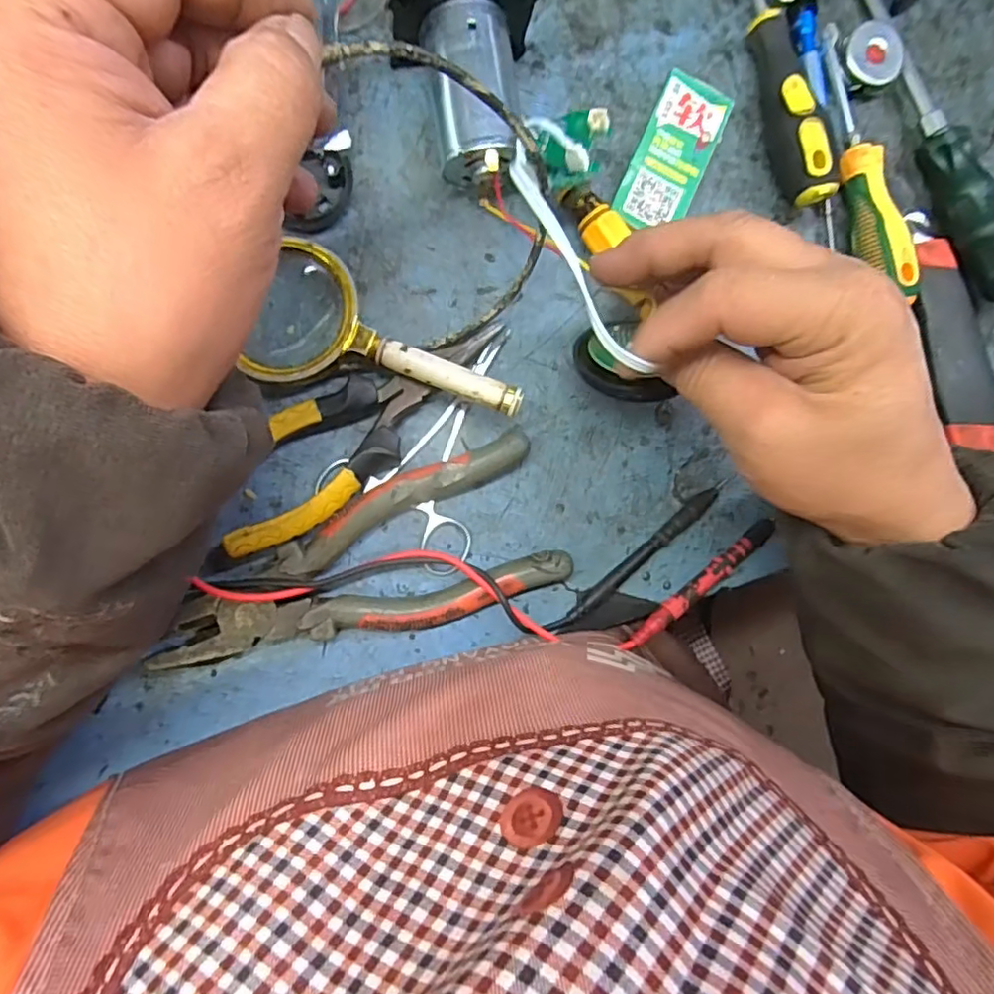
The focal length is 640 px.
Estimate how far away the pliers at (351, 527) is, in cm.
29.8
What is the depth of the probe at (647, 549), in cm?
32.4
